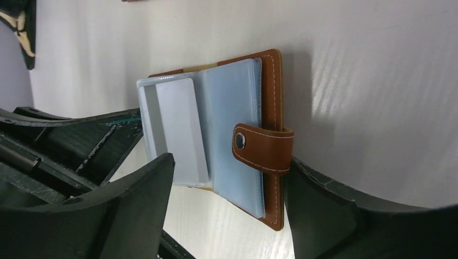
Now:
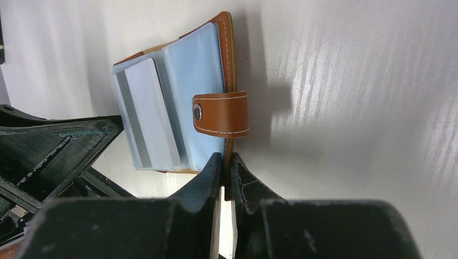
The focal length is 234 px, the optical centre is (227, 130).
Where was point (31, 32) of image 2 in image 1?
[64, 49]
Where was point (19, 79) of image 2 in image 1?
[46, 86]
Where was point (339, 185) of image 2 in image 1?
hidden
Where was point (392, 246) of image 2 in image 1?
on the gripper
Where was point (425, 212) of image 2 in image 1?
out of view
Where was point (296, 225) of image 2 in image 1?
on the gripper
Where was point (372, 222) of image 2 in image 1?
on the gripper
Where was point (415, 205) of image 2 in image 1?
out of view
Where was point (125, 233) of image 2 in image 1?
on the gripper
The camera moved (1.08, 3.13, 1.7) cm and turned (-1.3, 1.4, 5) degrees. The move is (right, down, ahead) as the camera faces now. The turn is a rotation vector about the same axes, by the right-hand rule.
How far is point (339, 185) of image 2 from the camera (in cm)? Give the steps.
Match in image 1: hidden, so can't triangulate
Depth ≈ 12.1 cm
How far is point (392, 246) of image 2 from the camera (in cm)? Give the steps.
Match in image 1: it moves with the camera, so can't triangulate
Depth ≈ 3.0 cm
